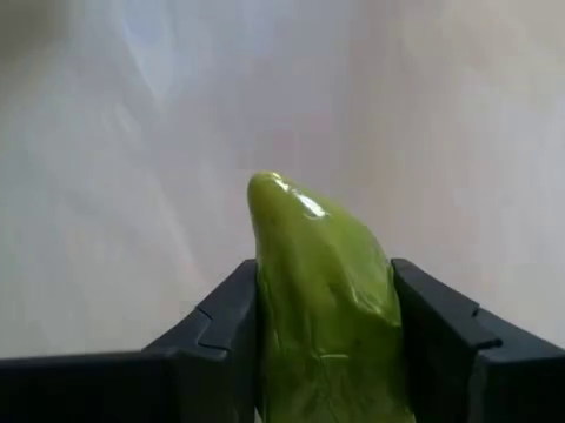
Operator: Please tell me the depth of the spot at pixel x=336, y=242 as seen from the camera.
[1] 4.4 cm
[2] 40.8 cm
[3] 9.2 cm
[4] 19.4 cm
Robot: [3] 9.2 cm
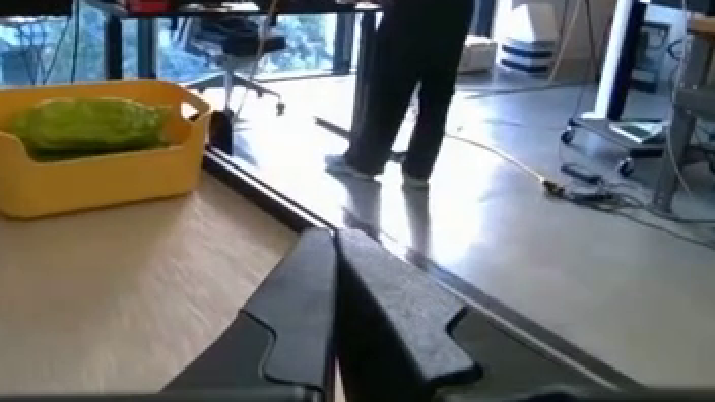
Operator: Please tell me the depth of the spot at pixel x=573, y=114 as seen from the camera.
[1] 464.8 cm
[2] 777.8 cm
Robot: [1] 464.8 cm
